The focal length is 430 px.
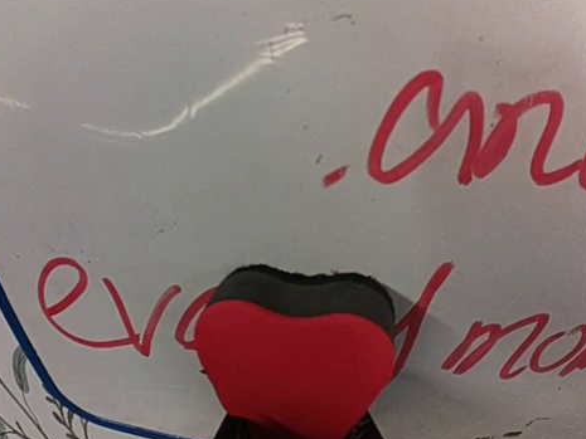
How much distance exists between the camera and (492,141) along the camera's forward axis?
7.1cm

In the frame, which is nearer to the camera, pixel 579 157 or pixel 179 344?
pixel 579 157

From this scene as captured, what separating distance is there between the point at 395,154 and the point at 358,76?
0.016 metres

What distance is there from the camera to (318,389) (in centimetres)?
7.7

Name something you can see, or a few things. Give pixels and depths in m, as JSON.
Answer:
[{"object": "red eraser", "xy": [293, 360], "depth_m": 0.077}, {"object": "whiteboard", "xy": [203, 52], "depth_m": 0.069}]

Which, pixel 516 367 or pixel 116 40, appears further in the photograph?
pixel 516 367

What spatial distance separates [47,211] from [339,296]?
7.1 centimetres

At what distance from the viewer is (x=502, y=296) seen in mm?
89

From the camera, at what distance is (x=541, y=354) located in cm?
9.7

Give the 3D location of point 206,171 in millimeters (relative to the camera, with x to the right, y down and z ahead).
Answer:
(-17, -9, 81)

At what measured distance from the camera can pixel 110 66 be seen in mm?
72

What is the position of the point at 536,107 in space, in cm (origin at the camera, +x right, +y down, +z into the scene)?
(4.3, -1.9, 6.6)

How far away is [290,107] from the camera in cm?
7.2

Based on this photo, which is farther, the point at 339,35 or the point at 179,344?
the point at 179,344

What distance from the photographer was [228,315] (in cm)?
7.7

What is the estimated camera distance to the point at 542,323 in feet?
0.301

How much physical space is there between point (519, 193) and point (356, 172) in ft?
0.107

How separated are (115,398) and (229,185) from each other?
3.79 inches
